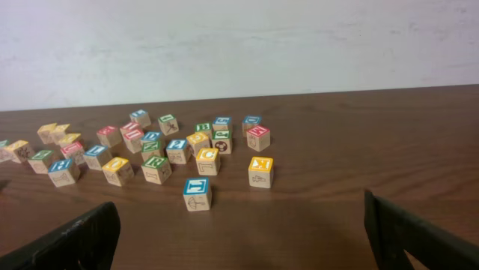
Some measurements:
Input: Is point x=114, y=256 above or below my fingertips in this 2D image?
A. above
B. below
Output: B
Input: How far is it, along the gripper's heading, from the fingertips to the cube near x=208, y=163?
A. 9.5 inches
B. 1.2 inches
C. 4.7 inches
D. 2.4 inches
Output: A
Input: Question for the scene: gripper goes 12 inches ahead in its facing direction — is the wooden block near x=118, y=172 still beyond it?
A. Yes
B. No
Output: B
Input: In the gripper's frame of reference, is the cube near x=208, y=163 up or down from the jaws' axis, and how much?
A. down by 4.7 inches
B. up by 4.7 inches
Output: A
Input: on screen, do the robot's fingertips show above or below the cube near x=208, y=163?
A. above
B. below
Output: B
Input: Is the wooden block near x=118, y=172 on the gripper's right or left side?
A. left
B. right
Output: A
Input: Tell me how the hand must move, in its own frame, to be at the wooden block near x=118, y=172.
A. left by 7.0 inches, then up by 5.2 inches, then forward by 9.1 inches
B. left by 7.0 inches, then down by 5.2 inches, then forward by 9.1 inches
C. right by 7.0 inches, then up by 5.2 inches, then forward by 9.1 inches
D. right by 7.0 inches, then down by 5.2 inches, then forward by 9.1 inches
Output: B
